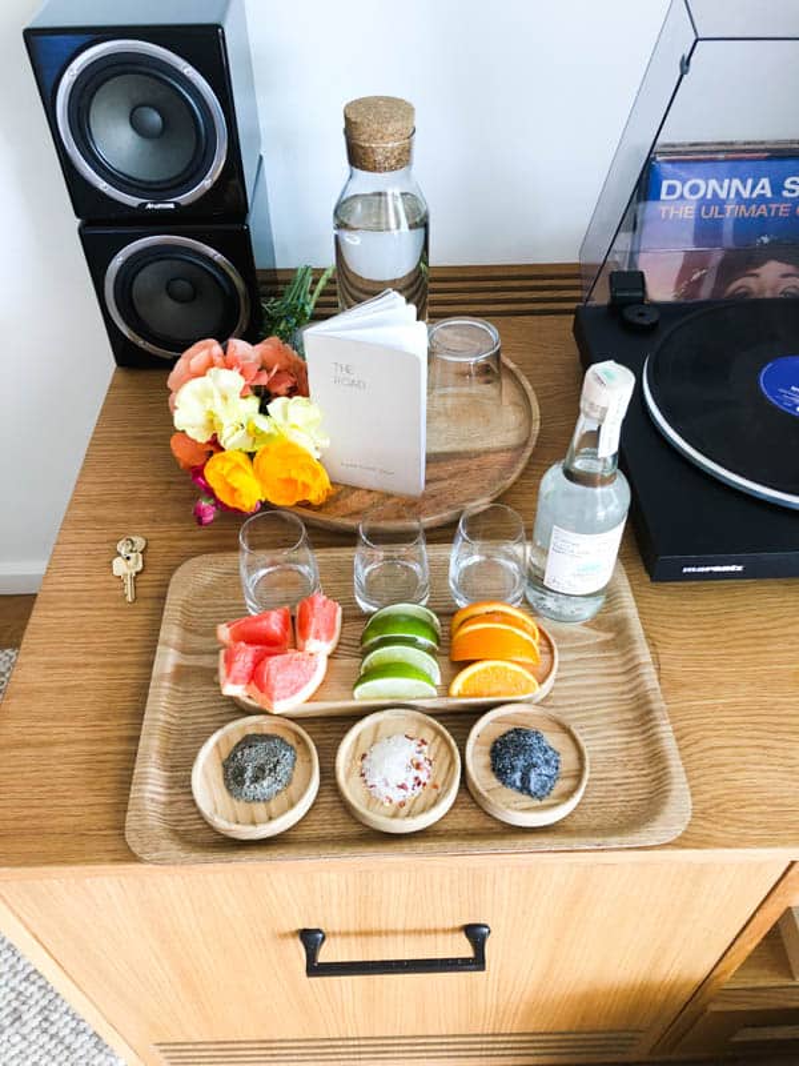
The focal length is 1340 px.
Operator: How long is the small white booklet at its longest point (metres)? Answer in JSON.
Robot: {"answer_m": 0.143}
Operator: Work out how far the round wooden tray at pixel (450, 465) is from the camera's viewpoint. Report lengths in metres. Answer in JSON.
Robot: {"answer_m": 1.126}
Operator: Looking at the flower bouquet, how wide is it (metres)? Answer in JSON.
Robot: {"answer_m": 0.115}
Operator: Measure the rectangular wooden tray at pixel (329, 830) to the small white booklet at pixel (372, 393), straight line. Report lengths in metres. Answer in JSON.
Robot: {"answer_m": 0.329}
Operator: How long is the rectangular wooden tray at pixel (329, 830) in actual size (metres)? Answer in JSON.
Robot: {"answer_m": 0.379}
